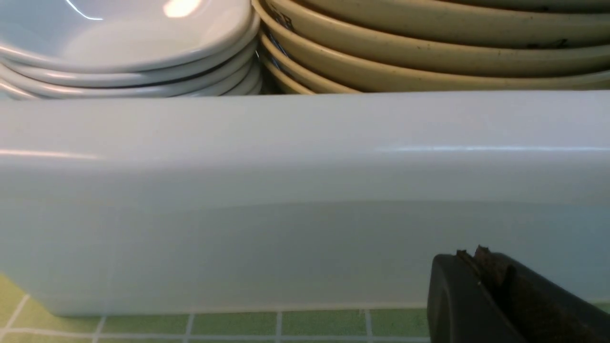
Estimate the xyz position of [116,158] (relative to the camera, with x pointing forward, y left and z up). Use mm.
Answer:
(138, 61, 6)

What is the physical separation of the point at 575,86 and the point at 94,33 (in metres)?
0.264

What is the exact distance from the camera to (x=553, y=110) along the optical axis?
5.77 inches

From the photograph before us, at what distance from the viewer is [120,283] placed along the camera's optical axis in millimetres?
203

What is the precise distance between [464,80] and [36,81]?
0.196 m

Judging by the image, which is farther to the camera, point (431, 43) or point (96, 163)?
point (431, 43)

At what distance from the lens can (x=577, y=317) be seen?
86 mm

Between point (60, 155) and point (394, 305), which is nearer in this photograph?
point (60, 155)

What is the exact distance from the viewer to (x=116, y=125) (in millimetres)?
142

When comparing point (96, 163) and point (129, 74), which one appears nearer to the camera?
point (96, 163)

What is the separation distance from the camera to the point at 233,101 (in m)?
0.154

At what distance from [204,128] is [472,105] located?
0.092m

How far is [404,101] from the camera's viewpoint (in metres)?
0.153

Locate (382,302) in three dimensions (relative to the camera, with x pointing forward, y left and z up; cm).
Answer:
(22.6, -4.0, -6.6)

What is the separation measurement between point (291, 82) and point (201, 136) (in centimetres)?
10.5

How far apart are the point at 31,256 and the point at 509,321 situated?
183 millimetres

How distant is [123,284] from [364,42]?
0.159m

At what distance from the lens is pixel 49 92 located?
199mm

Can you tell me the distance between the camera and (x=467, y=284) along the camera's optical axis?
0.097m

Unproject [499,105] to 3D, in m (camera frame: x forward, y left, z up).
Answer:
(0.149, -0.066, 0.025)

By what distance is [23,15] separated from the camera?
0.771 feet
